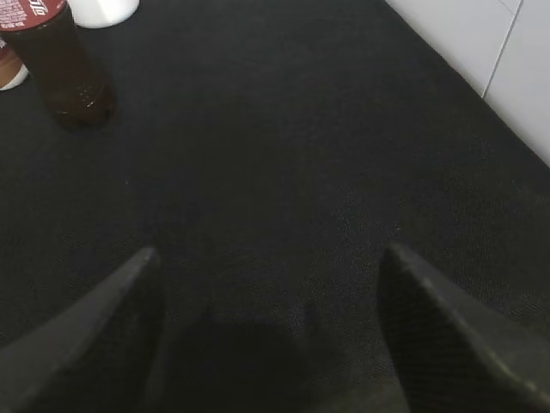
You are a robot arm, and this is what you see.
Nearer to camera: the surface at (345,114), or the surface at (55,71)?
The surface at (55,71)

Is it the surface at (297,273) or the surface at (359,74) that's farther from the camera?
The surface at (359,74)

How far off is the surface at (506,152) from whoever took this picture, in cm? A rough figure will do.
37 cm

